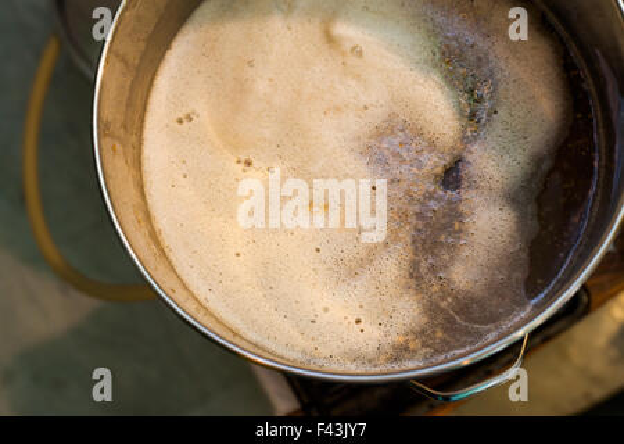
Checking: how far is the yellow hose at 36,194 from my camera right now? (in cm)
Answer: 74.7 cm
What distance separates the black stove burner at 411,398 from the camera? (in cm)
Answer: 66.1 cm
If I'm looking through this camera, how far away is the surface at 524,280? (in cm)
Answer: 55.6 cm
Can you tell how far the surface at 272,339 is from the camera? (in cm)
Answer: 55.0 cm
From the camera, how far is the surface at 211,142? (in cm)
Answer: 56.1 cm
